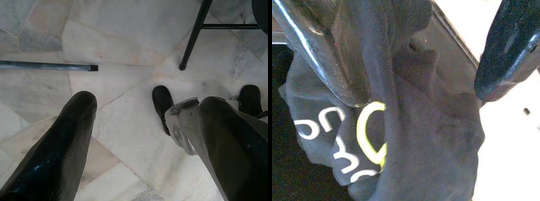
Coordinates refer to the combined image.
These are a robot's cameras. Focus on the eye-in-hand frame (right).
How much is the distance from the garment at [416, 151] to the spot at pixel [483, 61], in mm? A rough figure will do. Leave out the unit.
99
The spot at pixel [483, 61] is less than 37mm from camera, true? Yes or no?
no
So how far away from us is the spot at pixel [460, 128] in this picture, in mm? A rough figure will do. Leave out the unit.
189
